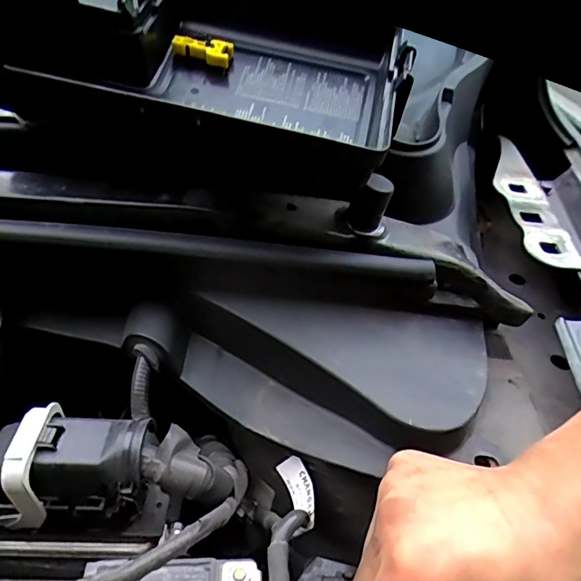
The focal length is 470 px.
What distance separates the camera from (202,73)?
1.104 ft

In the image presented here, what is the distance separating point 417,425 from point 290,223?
14.0 centimetres

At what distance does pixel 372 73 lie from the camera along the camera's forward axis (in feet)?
1.106

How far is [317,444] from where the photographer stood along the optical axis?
10.75 inches

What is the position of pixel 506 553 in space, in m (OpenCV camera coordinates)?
(0.086, 0.105, 0.189)

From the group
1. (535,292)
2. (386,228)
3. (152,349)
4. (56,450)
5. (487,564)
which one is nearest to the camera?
(487,564)

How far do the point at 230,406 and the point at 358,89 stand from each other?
9.11 inches

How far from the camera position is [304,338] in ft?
0.942

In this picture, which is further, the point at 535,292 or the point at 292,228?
the point at 535,292

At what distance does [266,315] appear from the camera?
0.293m

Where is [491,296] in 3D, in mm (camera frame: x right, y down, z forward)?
(134, 4, 314)

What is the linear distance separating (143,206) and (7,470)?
152mm

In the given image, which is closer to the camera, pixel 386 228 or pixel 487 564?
pixel 487 564

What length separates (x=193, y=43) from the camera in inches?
12.82

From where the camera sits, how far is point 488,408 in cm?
31.5

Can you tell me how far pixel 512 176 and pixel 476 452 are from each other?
0.250m

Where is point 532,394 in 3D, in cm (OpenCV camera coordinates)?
(16.9, 7.3, 33.2)

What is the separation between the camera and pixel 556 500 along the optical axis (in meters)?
0.205

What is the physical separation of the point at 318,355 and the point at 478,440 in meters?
0.115

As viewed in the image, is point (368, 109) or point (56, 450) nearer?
point (56, 450)

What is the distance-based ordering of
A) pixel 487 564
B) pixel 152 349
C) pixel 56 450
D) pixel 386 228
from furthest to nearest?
pixel 386 228 → pixel 152 349 → pixel 56 450 → pixel 487 564

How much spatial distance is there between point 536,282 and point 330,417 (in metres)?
0.260

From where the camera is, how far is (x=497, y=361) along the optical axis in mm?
347
